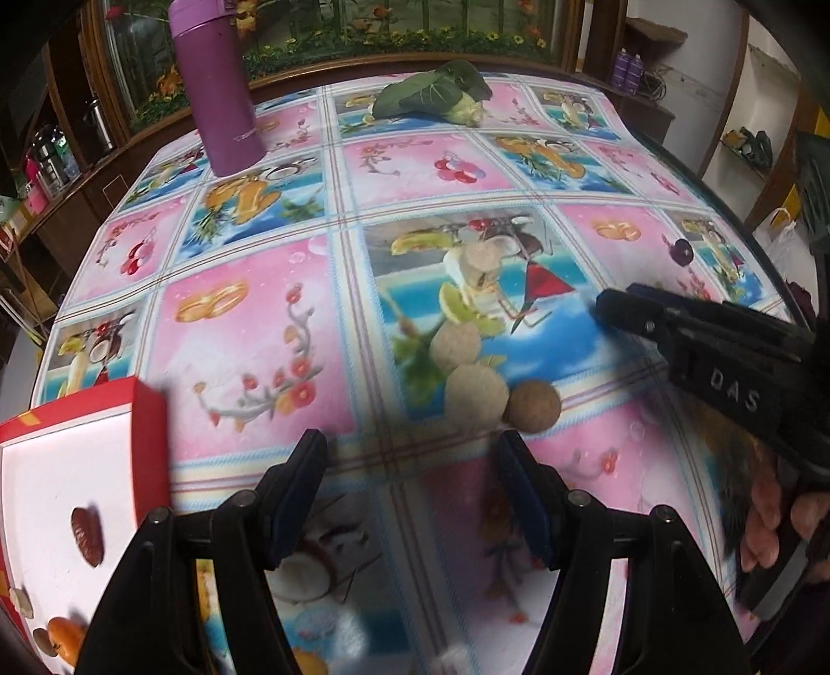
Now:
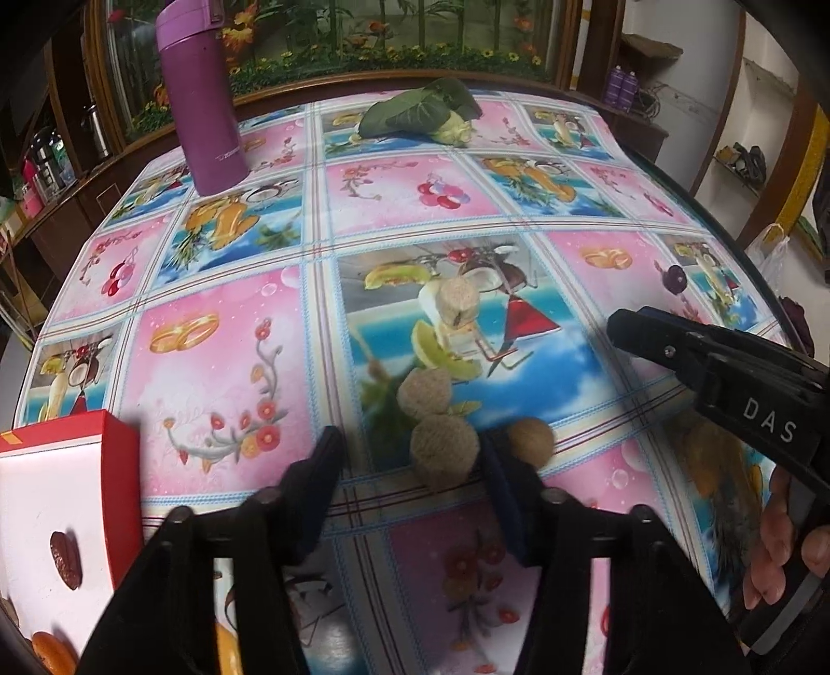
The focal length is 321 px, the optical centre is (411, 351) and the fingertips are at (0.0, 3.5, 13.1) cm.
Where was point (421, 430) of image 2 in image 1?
[453, 380]
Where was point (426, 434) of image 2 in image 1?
[458, 384]
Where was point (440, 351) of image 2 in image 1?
[465, 310]
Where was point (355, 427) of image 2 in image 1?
[389, 380]
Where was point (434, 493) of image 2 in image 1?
[468, 439]
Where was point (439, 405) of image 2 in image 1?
[469, 356]
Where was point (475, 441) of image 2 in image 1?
[505, 389]
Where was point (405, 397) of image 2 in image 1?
[437, 350]
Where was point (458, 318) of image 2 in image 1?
[482, 279]
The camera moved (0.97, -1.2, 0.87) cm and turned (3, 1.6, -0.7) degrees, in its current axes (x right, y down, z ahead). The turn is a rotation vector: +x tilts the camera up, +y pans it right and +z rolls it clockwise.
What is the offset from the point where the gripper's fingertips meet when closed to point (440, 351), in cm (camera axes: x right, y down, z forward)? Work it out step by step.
In image 1: (465, 310)
Lens distortion: small
Corrected for the turn = (465, 310) rotated by (-3, -1.6, 0.7) degrees = (456, 328)
Parallax in y = 328 - 351 = -23 px
Pixels from centre = 328 - 351 = -23 px
Depth = (focal length × move down - pixels from centre × move ahead) / parallax = (321 × (-1.2) - (-23) × 0.87) / (-23) = (-385.2 - (-20.01)) / (-23) = -365.19 / (-23) = 15.9 cm
Right of the camera = (x - centre x) × depth / focal length = (440 - 411) × 15.9 / 321 = 1.4 cm
Down from the camera = (y - centre y) × depth / focal length = (351 - 351) × 15.9 / 321 = 0.0 cm
From the fingertips = (right, down, depth) - fingertips = (1.4, 0.0, 15.9) - (0.0, 3.5, 13.1) = (1.4, -3.5, 2.8) cm
Between the fingers? no
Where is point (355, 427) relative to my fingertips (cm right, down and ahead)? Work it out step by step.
In image 1: (389, 380)
Lens distortion: too large to triangulate
Depth ≈ 13.0 cm
Right of the camera ≈ -2.4 cm
Down from the camera ≈ 3.2 cm
From the fingertips = (right, down, depth) - fingertips = (-2.4, 3.2, 13.0) - (0.0, 3.5, 13.1) = (-2.4, -0.3, -0.1) cm
Between the fingers? maybe
